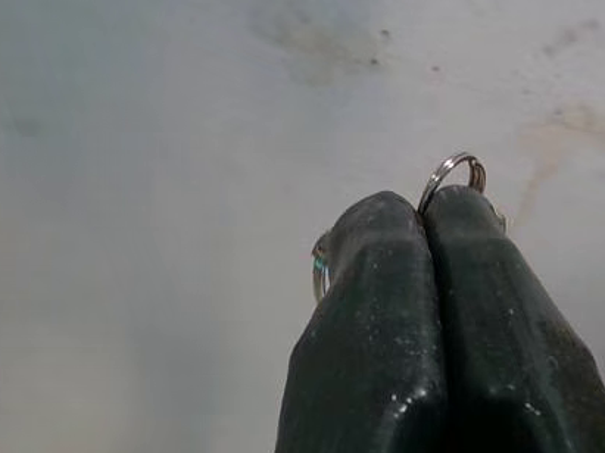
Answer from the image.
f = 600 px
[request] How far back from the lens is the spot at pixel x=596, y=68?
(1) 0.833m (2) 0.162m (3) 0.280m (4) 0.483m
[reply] (4)
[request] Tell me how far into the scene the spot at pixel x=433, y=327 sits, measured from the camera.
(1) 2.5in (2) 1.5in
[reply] (1)
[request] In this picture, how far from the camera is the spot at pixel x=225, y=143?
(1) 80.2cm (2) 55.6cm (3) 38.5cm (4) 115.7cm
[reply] (2)
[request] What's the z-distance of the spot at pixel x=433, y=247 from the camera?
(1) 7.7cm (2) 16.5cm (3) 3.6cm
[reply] (1)
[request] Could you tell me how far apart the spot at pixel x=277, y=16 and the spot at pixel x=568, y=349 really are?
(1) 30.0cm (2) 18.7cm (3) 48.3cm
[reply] (3)
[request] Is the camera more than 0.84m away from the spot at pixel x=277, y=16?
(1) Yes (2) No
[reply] (2)
